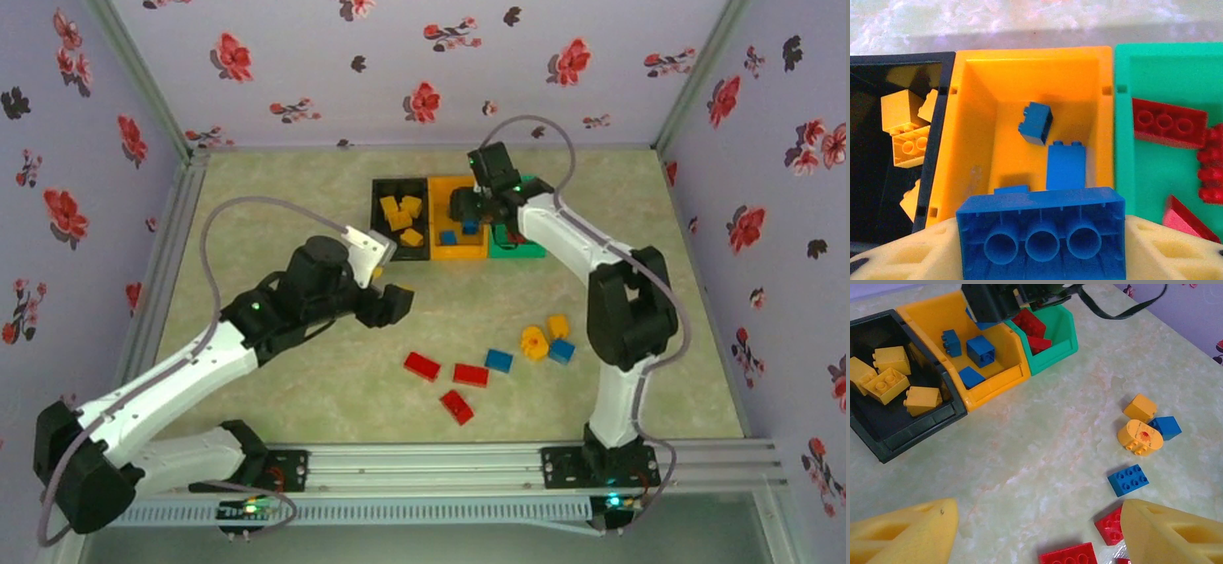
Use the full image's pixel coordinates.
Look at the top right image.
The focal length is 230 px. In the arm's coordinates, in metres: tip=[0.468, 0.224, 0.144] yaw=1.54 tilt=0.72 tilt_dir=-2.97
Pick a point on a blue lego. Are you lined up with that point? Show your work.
Blue lego: pixel (1043, 221)
Going straight down, the gripper lands at: (1042, 229)
Offset right in the picture ≈ 0.003 m
Offset up in the picture ≈ 0.004 m
Picture right, in the arm's axes = (cos(yaw), sin(yaw)) = (cos(1.54), sin(1.54)) = (0.031, 1.000)
Picture up, in the arm's axes = (-sin(yaw), cos(yaw)) = (-1.000, 0.031)
Move = offset right · picture right + offset up · picture up = 0.003 · (0.031, 1.000) + 0.004 · (-1.000, 0.031) = (-0.004, 0.003) m
New position = tip + move = (0.468, 0.224) + (-0.004, 0.003) = (0.464, 0.227) m
Length of the move = √((-0.004)² + 0.003²) = 0.005 m
Lined up (within 0.02 m)? 0.005 < 0.02, so yes
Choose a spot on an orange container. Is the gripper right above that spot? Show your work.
Orange container: pixel (975, 133)
Going straight down, the gripper lands at: (1042, 229)
Offset right in the picture ≈ -0.070 m
Offset up in the picture ≈ 0.069 m
Picture right, in the arm's axes = (cos(yaw), sin(yaw)) = (cos(1.54), sin(1.54)) = (0.031, 1.000)
Picture up, in the arm's axes = (-sin(yaw), cos(yaw)) = (-1.000, 0.031)
Move = offset right · picture right + offset up · picture up = -0.070 · (0.031, 1.000) + 0.069 · (-1.000, 0.031) = (-0.071, -0.068) m
New position = tip + move = (0.468, 0.224) + (-0.071, -0.068) = (0.397, 0.156) m
Length of the move = √((-0.071)² + (-0.068)²) = 0.098 m
Lined up (within 0.02 m)? 0.098 ≥ 0.02, so no
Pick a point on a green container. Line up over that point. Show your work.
Green container: pixel (1152, 181)
Going straight down, the gripper lands at: (1042, 229)
Offset right in the picture ≈ 0.080 m
Offset up in the picture ≈ 0.027 m
Picture right, in the arm's axes = (cos(yaw), sin(yaw)) = (cos(1.54), sin(1.54)) = (0.031, 1.000)
Picture up, in the arm's axes = (-sin(yaw), cos(yaw)) = (-1.000, 0.031)
Move = offset right · picture right + offset up · picture up = 0.080 · (0.031, 1.000) + 0.027 · (-1.000, 0.031) = (-0.025, 0.081) m
New position = tip + move = (0.468, 0.224) + (-0.025, 0.081) = (0.443, 0.305) m
Length of the move = √((-0.025)² + 0.081²) = 0.085 m
Lined up before moving (within 0.02 m)? 0.085 ≥ 0.02, so no
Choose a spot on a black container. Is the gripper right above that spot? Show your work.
Black container: pixel (867, 152)
Going straight down, the gripper lands at: (1042, 229)
Offset right in the picture ≈ -0.194 m
Offset up in the picture ≈ 0.063 m
Picture right, in the arm's axes = (cos(yaw), sin(yaw)) = (cos(1.54), sin(1.54)) = (0.031, 1.000)
Picture up, in the arm's axes = (-sin(yaw), cos(yaw)) = (-1.000, 0.031)
Move = offset right · picture right + offset up · picture up = -0.194 · (0.031, 1.000) + 0.063 · (-1.000, 0.031) = (-0.069, -0.192) m
New position = tip + move = (0.468, 0.224) + (-0.069, -0.192) = (0.399, 0.032) m
Length of the move = √((-0.069)² + (-0.192)²) = 0.204 m
Lined up (within 0.02 m)? 0.204 ≥ 0.02, so no
